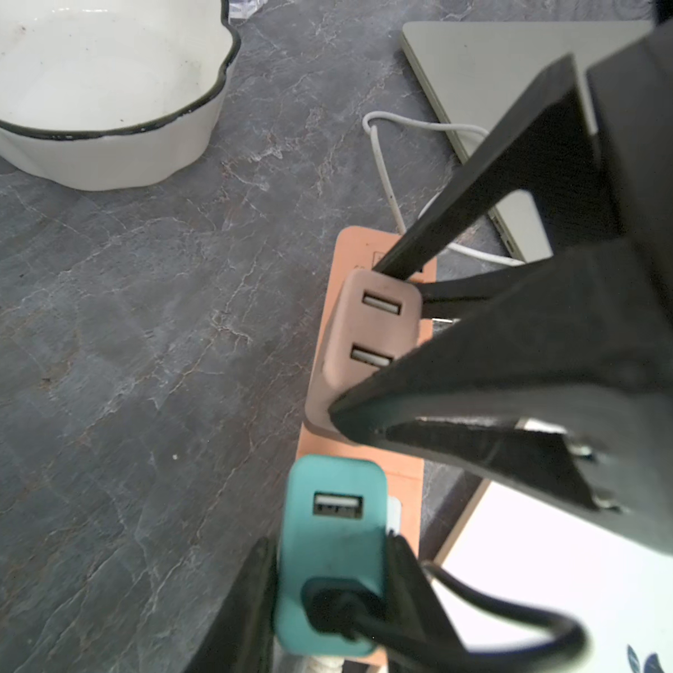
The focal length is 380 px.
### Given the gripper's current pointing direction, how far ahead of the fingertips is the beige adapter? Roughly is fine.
3 centimetres.

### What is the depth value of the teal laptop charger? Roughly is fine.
9 centimetres.

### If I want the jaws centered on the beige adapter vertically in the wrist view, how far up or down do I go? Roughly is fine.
Up: 4 centimetres.

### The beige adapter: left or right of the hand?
Right.

